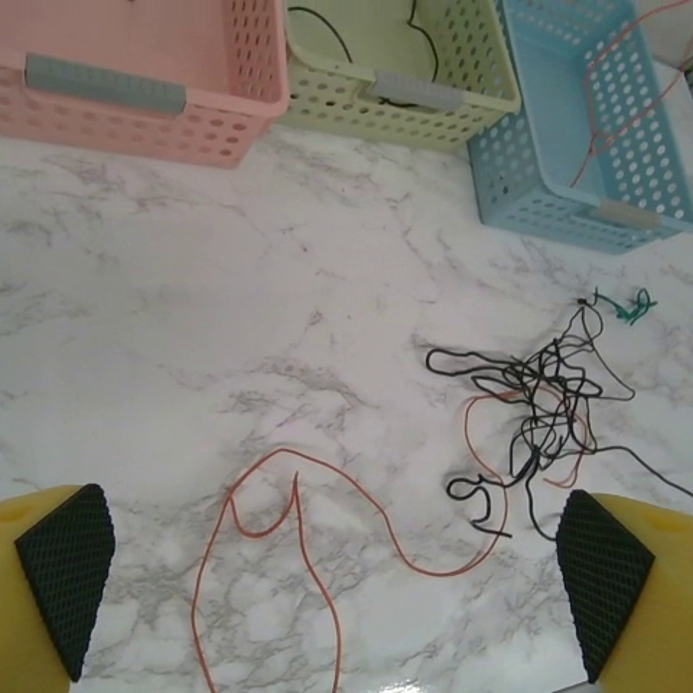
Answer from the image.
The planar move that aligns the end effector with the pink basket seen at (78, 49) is 7 inches left and 2 inches up.
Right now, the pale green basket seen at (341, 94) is 15 inches from the gripper tips.
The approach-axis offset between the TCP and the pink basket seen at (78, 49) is 14 inches.
